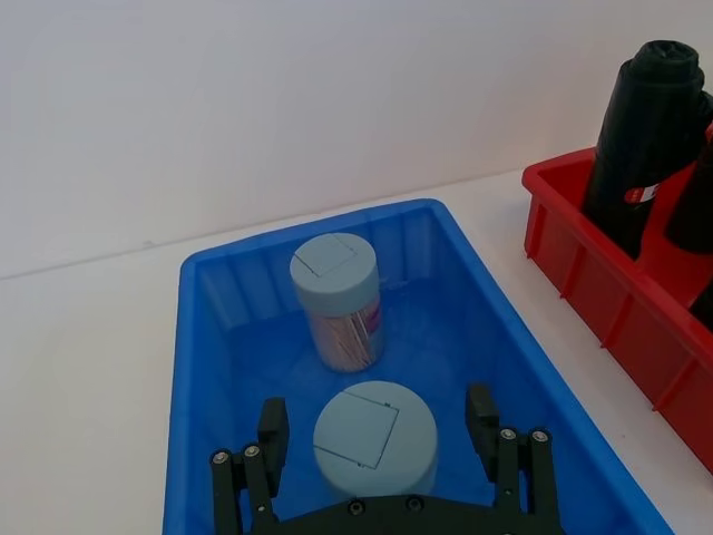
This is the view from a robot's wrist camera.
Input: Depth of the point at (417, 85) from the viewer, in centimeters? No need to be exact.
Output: 36 cm.
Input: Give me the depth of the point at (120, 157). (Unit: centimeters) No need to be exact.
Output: 33 cm.
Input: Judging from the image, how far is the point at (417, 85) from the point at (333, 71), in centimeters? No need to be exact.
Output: 7 cm.
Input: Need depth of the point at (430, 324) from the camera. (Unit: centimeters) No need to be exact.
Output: 31 cm.
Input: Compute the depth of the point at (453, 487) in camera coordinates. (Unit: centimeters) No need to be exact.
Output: 24 cm.
